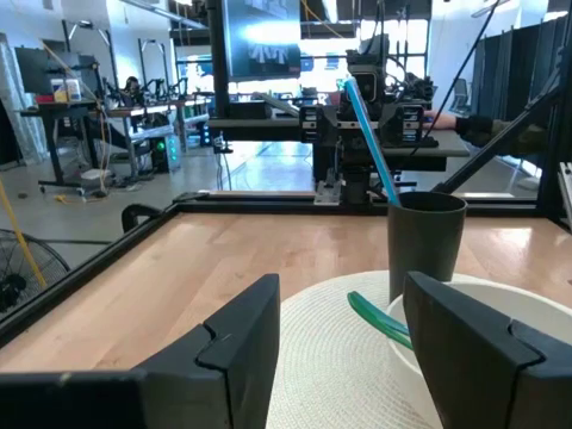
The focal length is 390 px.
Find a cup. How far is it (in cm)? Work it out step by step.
Pixel: (426, 222)
Edge pixels: (389, 246), (459, 246)
Size in the image = 459 − 389 = 70 px
Real size ≈ 6.7 cm
Depth = focal length × real size / size in the image = 390 × 6.7 / 70 = 37.3 cm
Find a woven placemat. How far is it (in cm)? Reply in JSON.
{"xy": [336, 387], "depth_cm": 32.4}
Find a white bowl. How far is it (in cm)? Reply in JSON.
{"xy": [521, 304], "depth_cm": 32.8}
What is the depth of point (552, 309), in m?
0.306
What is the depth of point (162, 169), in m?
5.031
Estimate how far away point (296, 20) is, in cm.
155.2
